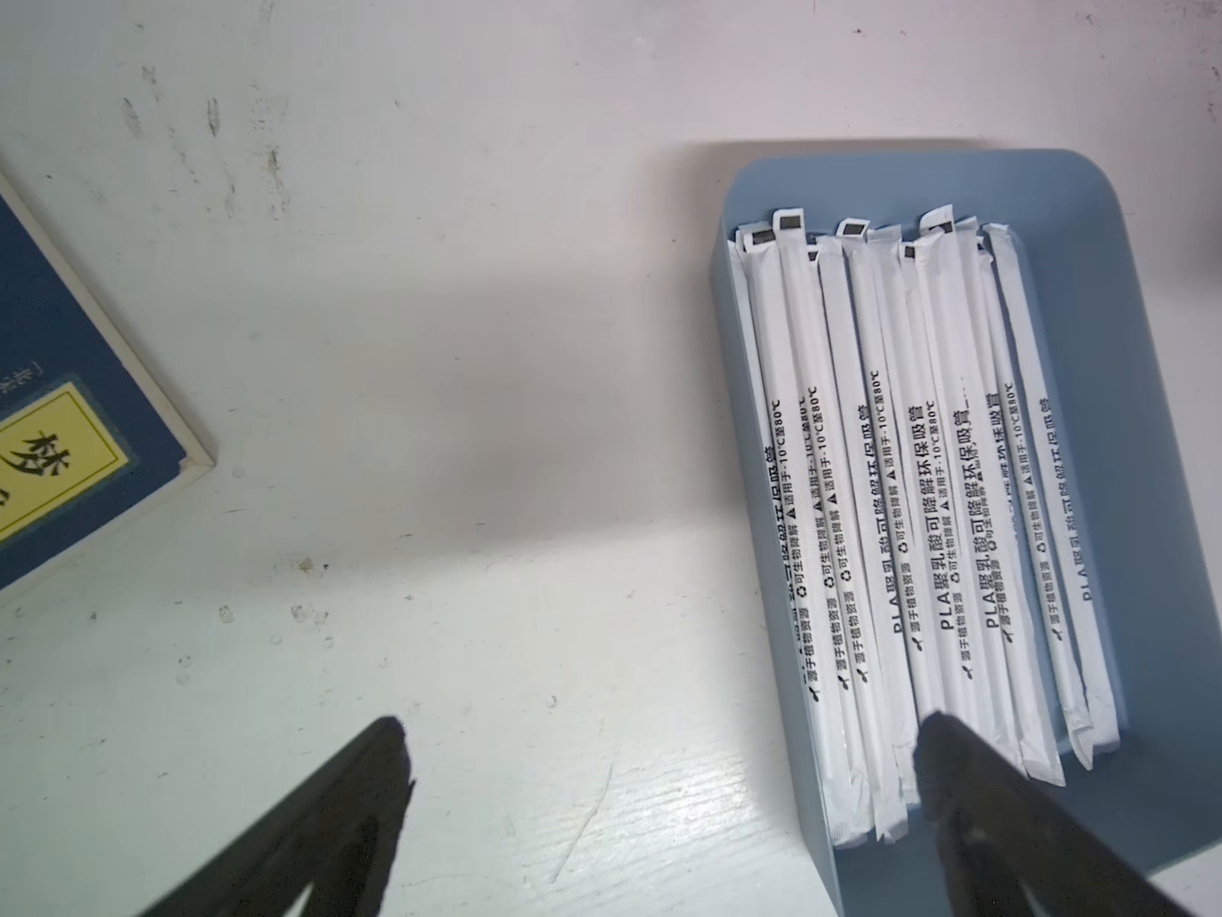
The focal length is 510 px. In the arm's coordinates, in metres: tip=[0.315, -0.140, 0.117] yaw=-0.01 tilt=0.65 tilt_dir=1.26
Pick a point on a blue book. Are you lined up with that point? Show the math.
Blue book: pixel (75, 444)
Going straight down, the gripper lands at: (616, 634)
Gap right in the picture ≈ -0.173 m
Gap up in the picture ≈ 0.063 m
Picture right, in the arm's axes = (cos(yaw), sin(yaw)) = (cos(-0.01), sin(-0.01)) = (1.000, -0.010)
Picture up, in the arm's axes = (-sin(yaw), cos(yaw)) = (0.010, 1.000)
Move = gap right × picture right + gap up × picture up = -0.173 × (1.000, -0.010) + 0.063 × (0.010, 1.000) = (-0.172, 0.065) m
Target = tip + move = (0.315, -0.140) + (-0.172, 0.065) = (0.143, -0.075) m
Length of the move = √((-0.172)² + 0.065²) = 0.184 m
Lined up (within 0.02 m)? 0.184 ≥ 0.02, so no
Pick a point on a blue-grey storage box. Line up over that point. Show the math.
Blue-grey storage box: pixel (1159, 800)
Going straight down, the gripper lands at: (616, 634)
Gap right in the picture ≈ 0.228 m
Gap up in the picture ≈ -0.069 m
Picture right, in the arm's axes = (cos(yaw), sin(yaw)) = (cos(-0.01), sin(-0.01)) = (1.000, -0.010)
Picture up, in the arm's axes = (-sin(yaw), cos(yaw)) = (0.010, 1.000)
Move = gap right × picture right + gap up × picture up = 0.228 × (1.000, -0.010) + (-0.069) × (0.010, 1.000) = (0.227, -0.071) m
Target = tip + move = (0.315, -0.140) + (0.227, -0.071) = (0.542, -0.211) m
Length of the move = √(0.227² + (-0.071)²) = 0.238 m
Lined up already (within 0.02 m)? 0.238 ≥ 0.02, so no
